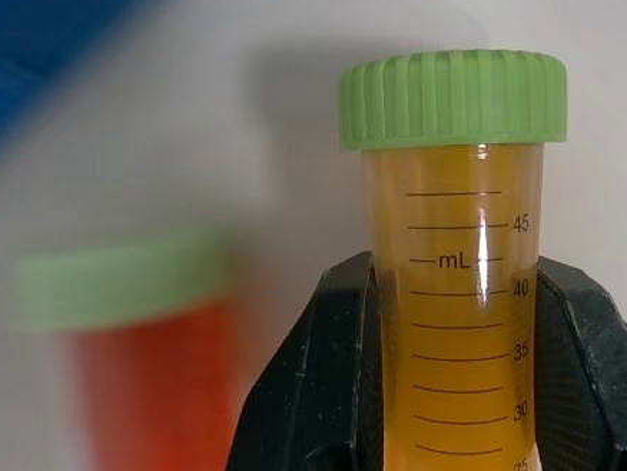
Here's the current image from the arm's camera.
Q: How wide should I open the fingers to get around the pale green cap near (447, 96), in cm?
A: 1.2 centimeters.
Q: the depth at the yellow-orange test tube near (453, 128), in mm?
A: 76 millimeters.
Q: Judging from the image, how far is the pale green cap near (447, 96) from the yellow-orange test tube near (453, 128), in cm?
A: 0.4 centimeters.
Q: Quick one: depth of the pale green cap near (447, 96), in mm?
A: 75 millimeters.
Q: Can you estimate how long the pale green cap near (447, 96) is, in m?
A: 0.033 meters.
